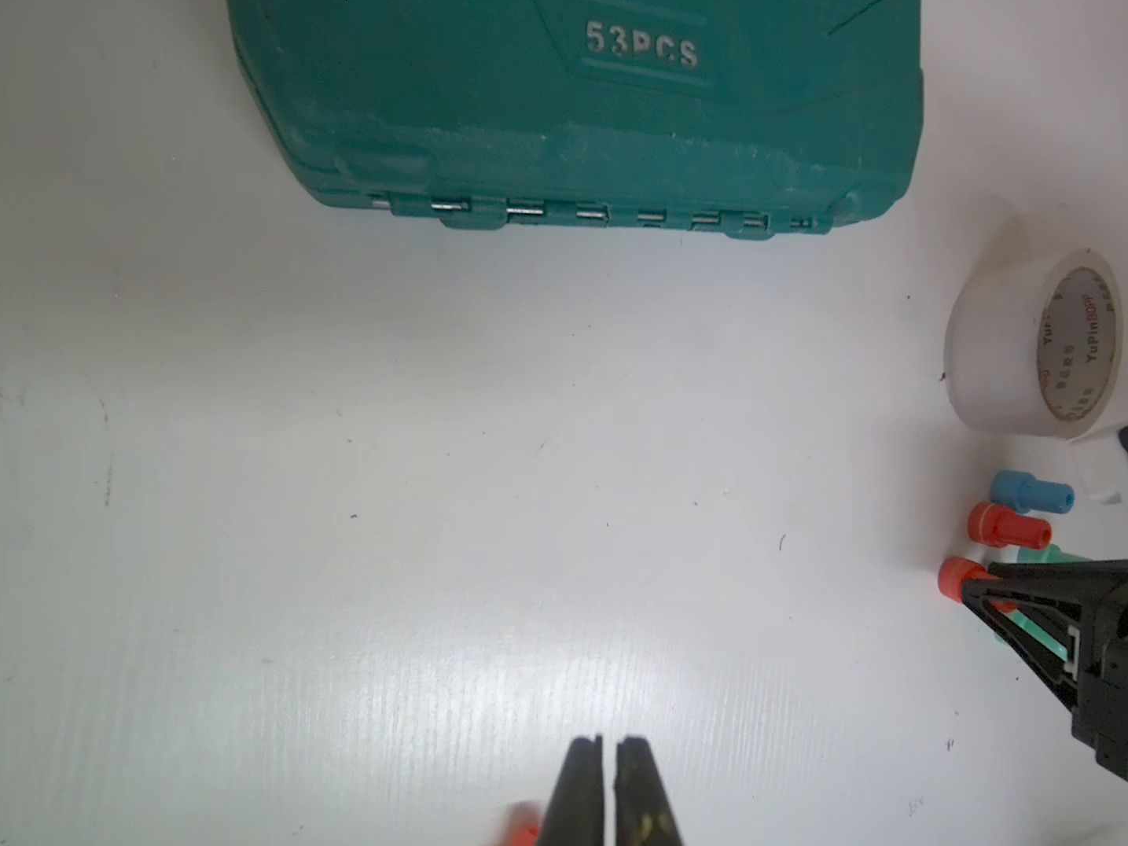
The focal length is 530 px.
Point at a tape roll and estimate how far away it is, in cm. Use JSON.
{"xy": [1034, 325], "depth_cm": 27.8}
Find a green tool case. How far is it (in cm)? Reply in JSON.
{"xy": [731, 116], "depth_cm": 17.8}
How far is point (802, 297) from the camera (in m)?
0.27
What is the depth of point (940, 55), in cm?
29.1
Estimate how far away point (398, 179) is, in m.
0.15
